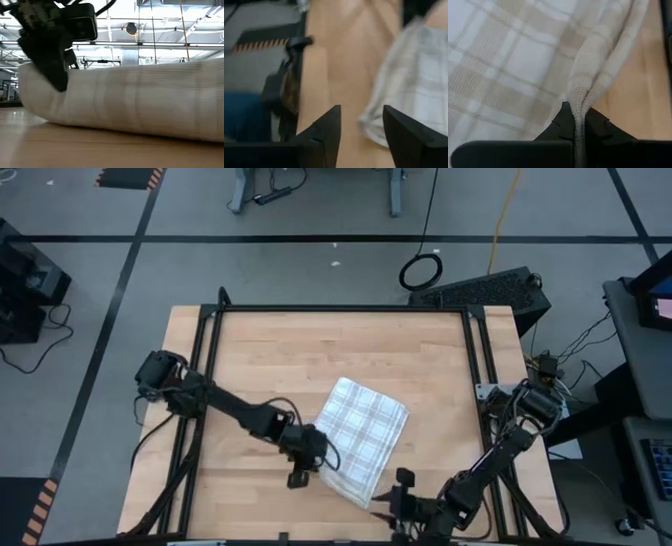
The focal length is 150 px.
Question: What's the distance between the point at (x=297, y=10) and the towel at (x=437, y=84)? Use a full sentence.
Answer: The vector from the point at (x=297, y=10) to the towel at (x=437, y=84) has a length of 0.417 meters.

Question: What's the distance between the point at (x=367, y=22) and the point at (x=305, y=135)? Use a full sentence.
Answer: The vector from the point at (x=367, y=22) to the point at (x=305, y=135) has a length of 0.346 meters.

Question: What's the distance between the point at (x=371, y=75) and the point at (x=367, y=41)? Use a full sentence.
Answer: The vector from the point at (x=371, y=75) to the point at (x=367, y=41) has a length of 0.093 meters.

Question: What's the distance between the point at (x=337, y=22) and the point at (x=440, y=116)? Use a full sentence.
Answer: The vector from the point at (x=337, y=22) to the point at (x=440, y=116) has a length of 0.301 meters.

